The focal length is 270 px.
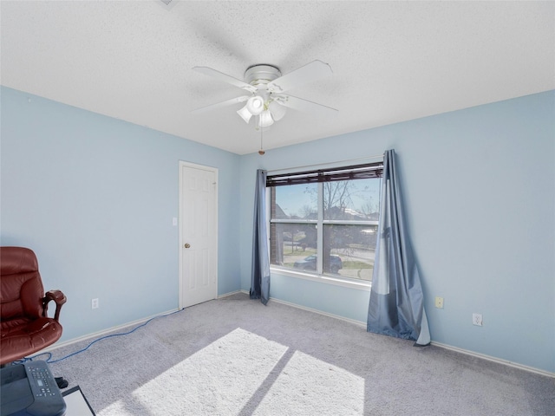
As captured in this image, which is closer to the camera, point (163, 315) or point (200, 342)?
point (200, 342)

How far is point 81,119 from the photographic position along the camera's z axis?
276 centimetres

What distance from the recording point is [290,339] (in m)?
2.85

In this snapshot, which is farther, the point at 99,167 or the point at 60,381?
the point at 99,167

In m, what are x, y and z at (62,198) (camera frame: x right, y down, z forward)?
(-2.11, -0.09, 2.63)

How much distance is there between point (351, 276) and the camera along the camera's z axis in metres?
3.46

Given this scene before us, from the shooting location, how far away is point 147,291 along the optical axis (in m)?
3.31

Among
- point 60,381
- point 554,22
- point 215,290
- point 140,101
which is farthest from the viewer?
point 215,290

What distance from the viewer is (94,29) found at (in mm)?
1598

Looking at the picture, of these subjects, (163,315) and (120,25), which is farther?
(163,315)

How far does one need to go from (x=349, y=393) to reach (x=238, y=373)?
0.90 m

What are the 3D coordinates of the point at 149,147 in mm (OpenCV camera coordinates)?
(-1600, -754, 3348)

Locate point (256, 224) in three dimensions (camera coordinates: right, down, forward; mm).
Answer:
(-331, 250, 4172)

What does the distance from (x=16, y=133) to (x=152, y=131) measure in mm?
1282

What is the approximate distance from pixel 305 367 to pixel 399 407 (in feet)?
2.53

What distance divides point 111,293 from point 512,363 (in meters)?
4.00

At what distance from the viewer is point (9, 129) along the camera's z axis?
2.33m

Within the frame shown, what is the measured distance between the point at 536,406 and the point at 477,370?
1.46 feet

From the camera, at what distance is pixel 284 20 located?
151cm

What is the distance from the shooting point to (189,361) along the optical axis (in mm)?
2393

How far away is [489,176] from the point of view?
251cm

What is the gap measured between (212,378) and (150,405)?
18.7 inches

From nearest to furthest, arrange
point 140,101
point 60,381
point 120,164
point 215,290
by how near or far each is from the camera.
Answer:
point 60,381, point 140,101, point 120,164, point 215,290
